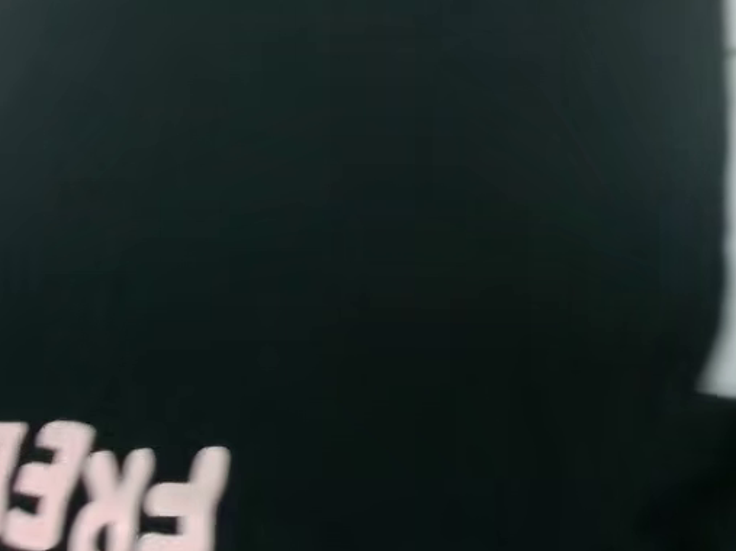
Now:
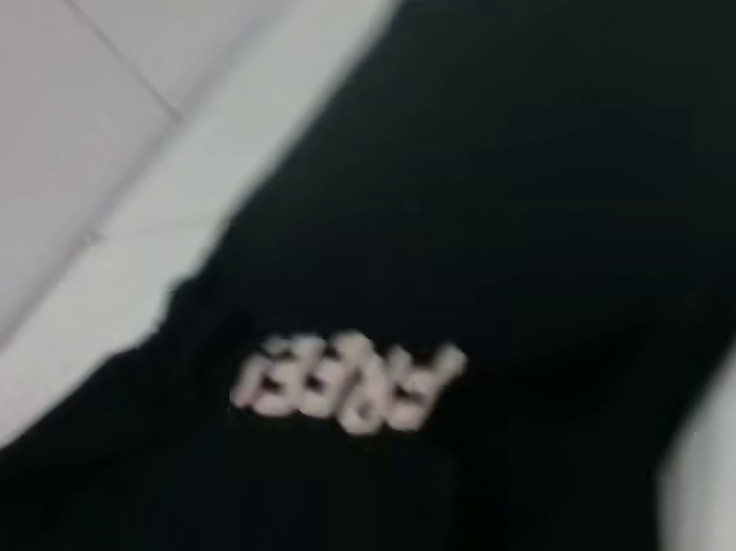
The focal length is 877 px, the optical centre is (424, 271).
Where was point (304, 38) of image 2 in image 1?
out of view
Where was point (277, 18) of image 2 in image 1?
out of view
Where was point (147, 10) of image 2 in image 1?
out of view
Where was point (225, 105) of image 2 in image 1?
out of view
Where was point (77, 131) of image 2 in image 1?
out of view
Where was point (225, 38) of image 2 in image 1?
out of view
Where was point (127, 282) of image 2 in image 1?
out of view
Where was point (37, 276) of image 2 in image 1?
out of view
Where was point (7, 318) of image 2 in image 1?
out of view
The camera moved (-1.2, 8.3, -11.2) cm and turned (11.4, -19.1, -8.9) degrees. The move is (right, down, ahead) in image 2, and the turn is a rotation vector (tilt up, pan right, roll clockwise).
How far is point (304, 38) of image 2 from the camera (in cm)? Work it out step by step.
Same point in image 1: out of view, so can't triangulate
Depth by eye ≈ 114.0 cm
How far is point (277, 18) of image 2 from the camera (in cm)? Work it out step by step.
Same point in image 1: out of view, so can't triangulate
Depth by eye ≈ 114.0 cm
